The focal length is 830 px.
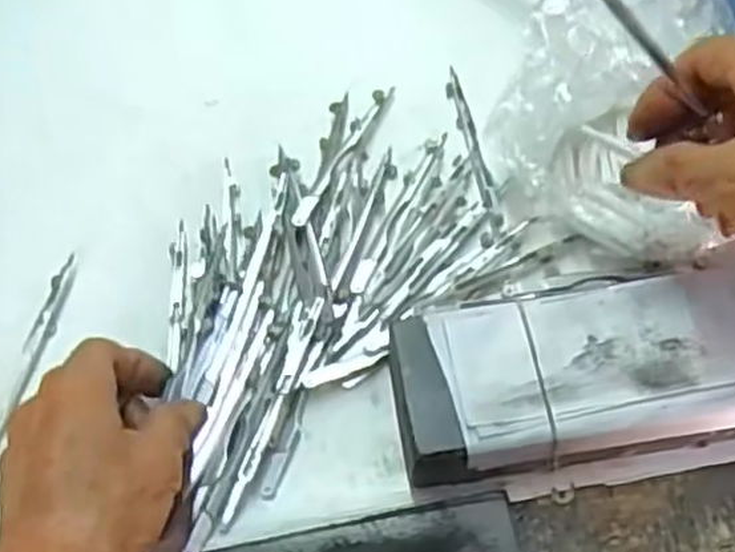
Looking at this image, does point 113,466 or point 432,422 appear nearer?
point 113,466

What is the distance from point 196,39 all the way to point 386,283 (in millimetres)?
201

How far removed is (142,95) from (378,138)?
0.432 feet

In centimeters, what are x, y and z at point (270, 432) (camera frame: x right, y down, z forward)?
(-4.0, 6.5, 34.6)

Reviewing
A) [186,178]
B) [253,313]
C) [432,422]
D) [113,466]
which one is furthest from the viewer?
[186,178]

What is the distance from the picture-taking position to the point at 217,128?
443mm

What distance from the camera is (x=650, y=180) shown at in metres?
0.309

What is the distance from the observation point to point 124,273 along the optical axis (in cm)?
40.0

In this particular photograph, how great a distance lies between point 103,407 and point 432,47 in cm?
28.1

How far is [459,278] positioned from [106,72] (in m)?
0.230

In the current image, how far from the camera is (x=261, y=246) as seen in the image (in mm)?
384

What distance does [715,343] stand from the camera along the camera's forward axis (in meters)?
0.324

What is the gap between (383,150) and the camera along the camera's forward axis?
430 mm

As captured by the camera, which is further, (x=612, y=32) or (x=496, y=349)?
(x=612, y=32)

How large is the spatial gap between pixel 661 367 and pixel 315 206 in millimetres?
173

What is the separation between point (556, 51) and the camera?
38.0 centimetres

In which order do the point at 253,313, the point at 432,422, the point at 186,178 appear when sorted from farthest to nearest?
the point at 186,178 → the point at 253,313 → the point at 432,422

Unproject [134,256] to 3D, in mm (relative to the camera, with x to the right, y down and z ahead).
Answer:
(-113, -10, 405)

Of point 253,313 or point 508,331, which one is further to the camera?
point 253,313

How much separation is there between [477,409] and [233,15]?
0.299 metres

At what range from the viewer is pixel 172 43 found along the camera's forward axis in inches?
18.78

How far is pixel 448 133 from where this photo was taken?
1.430ft

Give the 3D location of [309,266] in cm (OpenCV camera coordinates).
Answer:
(-2.7, -0.4, 38.1)
